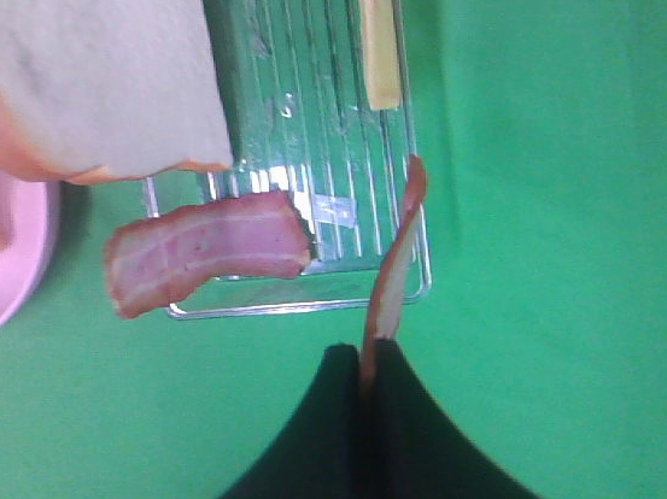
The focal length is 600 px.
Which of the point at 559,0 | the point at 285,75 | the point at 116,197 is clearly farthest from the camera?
the point at 116,197

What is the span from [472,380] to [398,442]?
0.883 feet

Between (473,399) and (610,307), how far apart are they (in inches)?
3.52

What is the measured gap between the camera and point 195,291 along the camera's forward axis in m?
0.35

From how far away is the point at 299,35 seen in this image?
12.42 inches

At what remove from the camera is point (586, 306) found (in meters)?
0.32

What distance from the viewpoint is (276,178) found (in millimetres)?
332

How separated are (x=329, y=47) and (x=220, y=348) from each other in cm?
18.4

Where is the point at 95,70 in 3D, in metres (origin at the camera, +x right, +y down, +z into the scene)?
(-0.094, -0.071, 0.242)

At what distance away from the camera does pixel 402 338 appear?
13.43 inches

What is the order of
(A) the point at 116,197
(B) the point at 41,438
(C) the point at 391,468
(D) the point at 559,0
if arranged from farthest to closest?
(B) the point at 41,438 > (A) the point at 116,197 > (D) the point at 559,0 > (C) the point at 391,468

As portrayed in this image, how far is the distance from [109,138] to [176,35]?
2.83 inches

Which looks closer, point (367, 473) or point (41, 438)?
point (367, 473)

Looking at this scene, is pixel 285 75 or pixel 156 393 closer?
pixel 285 75

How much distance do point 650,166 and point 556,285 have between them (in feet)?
0.25

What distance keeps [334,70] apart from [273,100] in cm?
3.7

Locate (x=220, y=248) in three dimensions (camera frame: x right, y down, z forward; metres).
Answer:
(-0.063, 0.000, 0.337)

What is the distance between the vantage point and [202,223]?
32.8cm

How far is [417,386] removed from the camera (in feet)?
0.32

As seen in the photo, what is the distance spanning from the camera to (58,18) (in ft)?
0.74

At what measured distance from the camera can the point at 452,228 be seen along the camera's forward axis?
32.3 cm

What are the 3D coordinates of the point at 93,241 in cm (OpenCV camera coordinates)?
(-14.2, -0.5, 36.4)

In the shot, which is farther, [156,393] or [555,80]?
[156,393]
